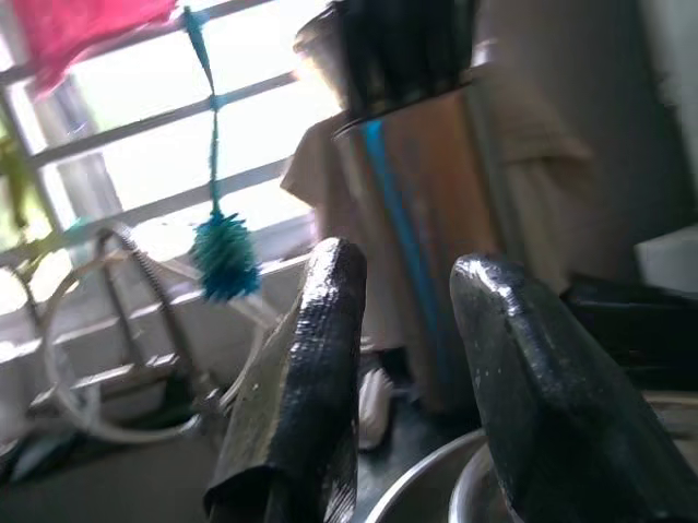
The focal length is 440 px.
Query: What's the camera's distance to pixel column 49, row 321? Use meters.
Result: 0.518 m
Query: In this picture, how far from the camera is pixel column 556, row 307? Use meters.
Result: 0.070 m
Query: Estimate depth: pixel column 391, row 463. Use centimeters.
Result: 29.3 cm
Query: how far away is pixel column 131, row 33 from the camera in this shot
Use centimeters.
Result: 56.5 cm
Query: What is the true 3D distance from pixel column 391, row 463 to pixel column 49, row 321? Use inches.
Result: 17.8 in
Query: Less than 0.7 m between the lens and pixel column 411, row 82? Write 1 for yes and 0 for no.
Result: 1
